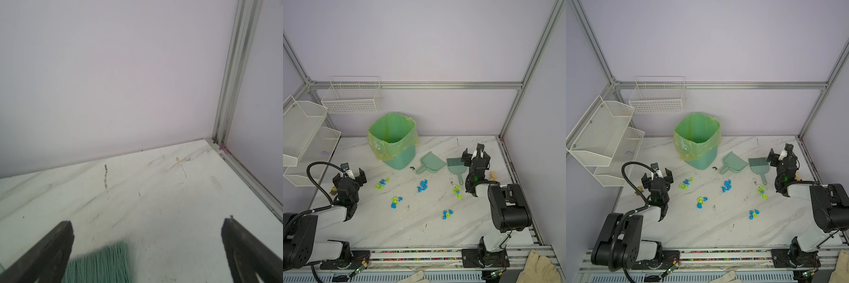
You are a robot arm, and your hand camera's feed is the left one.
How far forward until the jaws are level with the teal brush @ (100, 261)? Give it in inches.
Around 2.6 inches forward.
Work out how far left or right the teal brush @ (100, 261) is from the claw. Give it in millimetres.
For the teal brush @ (100, 261): 61 millimetres left.
